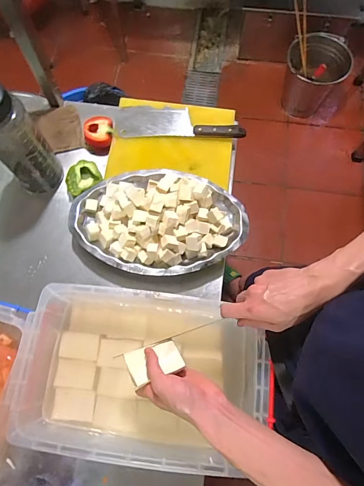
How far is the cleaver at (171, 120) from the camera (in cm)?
81.1
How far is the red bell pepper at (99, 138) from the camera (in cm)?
81.0
